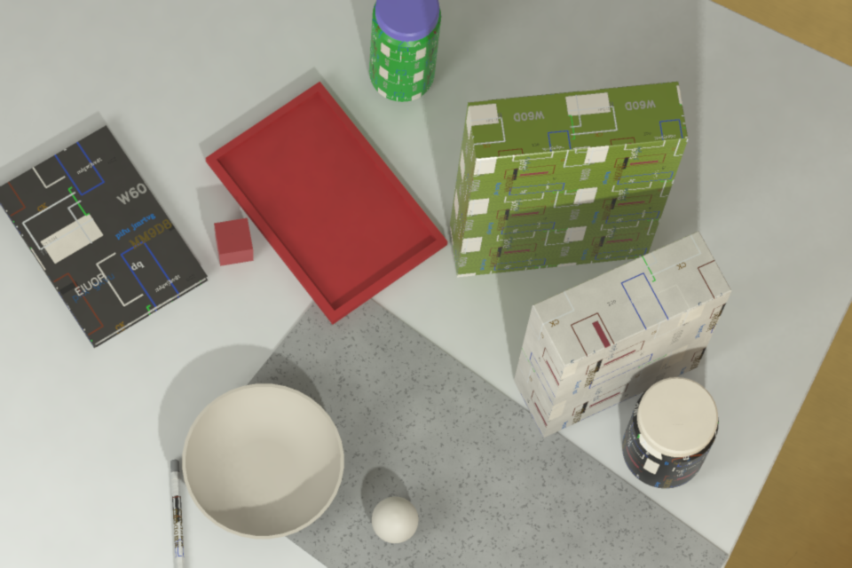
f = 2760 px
- distance camera to the jar located at (670,432): 2.47 metres
- estimated 3D distance, the tray located at (326,202) to the cube located at (233,241): 0.10 metres
- the spot at (90,252)–the box located at (619,333) distance: 0.54 metres
- distance from camera to the cube located at (233,241): 2.60 metres
- measured depth of the spot at (376,133): 2.68 metres
- depth to the box located at (619,333): 2.39 metres
- the spot at (112,441) → the jar located at (670,432) length: 0.52 metres
- viewer distance to the tray located at (326,202): 2.65 metres
